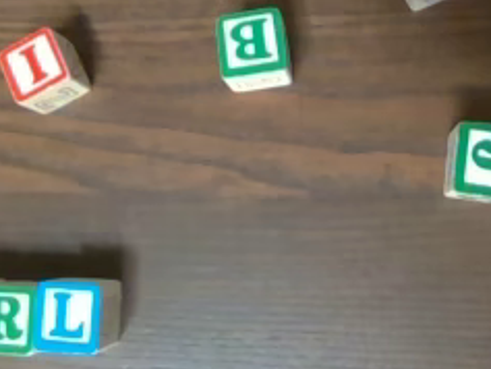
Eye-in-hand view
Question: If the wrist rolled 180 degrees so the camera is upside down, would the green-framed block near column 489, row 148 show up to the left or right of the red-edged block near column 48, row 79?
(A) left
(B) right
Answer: (A) left

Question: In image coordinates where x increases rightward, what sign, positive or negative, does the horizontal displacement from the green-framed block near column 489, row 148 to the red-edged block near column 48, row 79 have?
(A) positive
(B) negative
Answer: (B) negative

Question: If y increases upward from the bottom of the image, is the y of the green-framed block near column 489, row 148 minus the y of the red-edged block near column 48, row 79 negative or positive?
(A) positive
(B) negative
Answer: (B) negative

